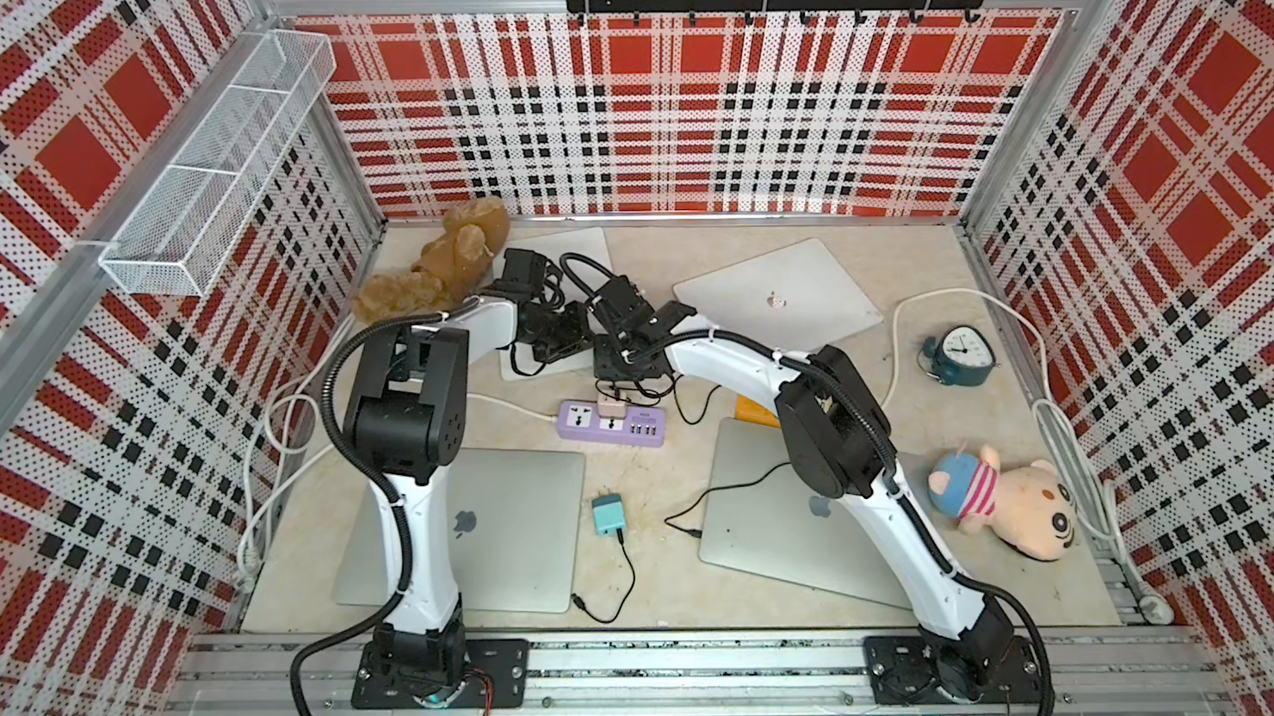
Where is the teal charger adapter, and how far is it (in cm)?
(609, 516), 85.3 cm
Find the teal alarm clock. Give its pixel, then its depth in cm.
(961, 354), 98.6 cm
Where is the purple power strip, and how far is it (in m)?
(578, 419), 0.936 m
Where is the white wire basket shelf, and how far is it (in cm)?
(182, 230), 70.4 cm
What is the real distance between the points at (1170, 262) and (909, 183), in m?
0.481
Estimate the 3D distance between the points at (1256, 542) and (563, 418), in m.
0.843
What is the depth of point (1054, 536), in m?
0.783
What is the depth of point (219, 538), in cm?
83.3
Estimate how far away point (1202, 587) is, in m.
0.771
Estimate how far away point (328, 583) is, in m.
0.818
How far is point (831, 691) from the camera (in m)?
0.742
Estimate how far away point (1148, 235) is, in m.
0.844
